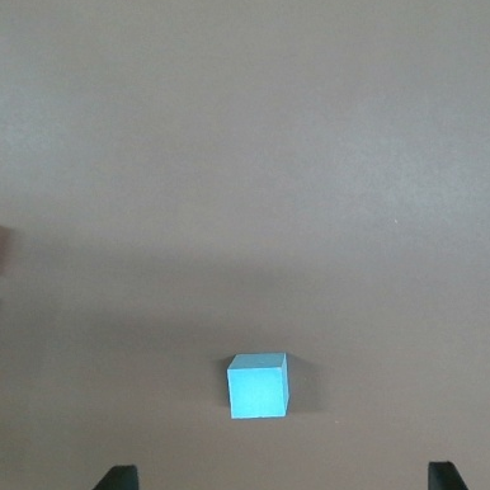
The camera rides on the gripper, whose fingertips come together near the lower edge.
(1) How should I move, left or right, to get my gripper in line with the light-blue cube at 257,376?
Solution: left
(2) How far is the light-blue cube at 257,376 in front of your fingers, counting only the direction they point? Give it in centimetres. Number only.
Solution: 37.5
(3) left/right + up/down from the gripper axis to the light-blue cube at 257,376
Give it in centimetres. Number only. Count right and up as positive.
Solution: -5.3, -8.0
